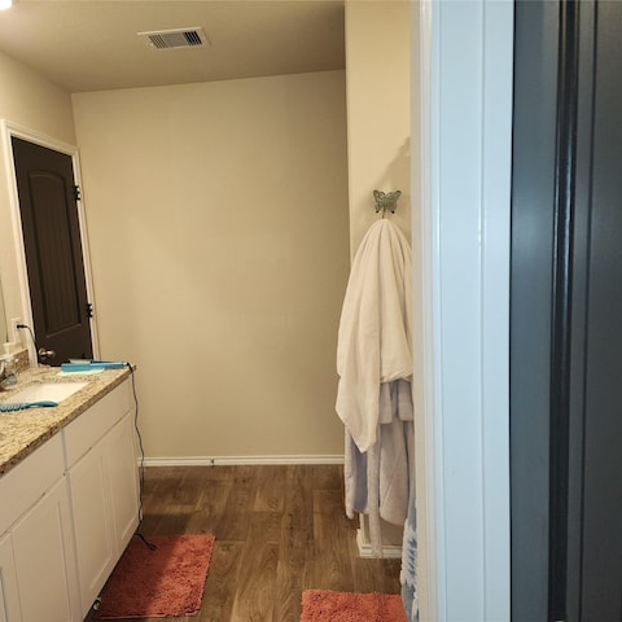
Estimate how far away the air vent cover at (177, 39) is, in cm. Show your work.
Opposite edges: (147, 41), (205, 36)
Physical span ≈ 29.4 cm
Span in pixels = √((205 - 147)² + (41 - 36)²) = 58 px
Focal length ≈ 500 px
Depth = focal length · physical span / span in pixels = 500 · 29.4 / 58 = 253.4 cm
